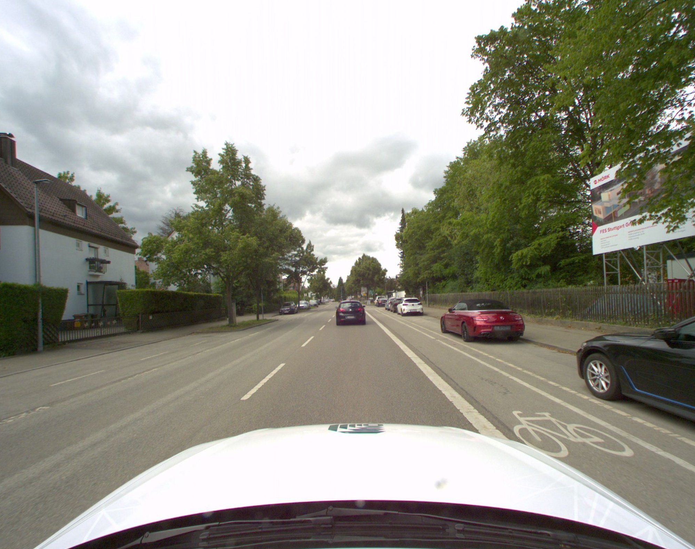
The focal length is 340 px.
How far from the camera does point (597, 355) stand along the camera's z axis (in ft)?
16.0

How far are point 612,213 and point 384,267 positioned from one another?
175ft

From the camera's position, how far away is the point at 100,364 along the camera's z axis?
32.0 feet

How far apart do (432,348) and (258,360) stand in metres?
4.93

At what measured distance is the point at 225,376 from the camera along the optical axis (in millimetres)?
7047

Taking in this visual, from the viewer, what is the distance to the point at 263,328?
65.7 ft

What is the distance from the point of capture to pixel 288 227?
23.9 metres

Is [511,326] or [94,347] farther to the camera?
[94,347]

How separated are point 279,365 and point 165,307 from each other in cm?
1590

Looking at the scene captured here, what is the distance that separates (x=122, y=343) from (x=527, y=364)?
51.2ft

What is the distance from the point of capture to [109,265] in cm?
2419

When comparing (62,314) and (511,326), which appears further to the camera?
(62,314)

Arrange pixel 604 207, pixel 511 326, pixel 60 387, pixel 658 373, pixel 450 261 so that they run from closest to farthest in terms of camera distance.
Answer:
pixel 658 373
pixel 60 387
pixel 511 326
pixel 604 207
pixel 450 261

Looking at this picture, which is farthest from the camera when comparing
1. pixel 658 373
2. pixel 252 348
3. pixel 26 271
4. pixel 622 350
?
pixel 26 271

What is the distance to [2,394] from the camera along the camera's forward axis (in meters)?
6.59

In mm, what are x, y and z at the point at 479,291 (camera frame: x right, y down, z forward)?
(8996, 1168, 22752)

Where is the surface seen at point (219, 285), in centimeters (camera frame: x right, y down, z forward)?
(-1408, 127, 3716)

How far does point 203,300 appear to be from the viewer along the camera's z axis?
26017 millimetres

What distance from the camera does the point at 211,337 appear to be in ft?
53.3

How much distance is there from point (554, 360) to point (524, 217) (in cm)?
1330

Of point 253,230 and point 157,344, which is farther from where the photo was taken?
point 253,230

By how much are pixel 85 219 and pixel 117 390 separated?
2222 cm

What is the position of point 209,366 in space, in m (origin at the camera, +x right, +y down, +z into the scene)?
(-3.39, 2.24, 8.15)
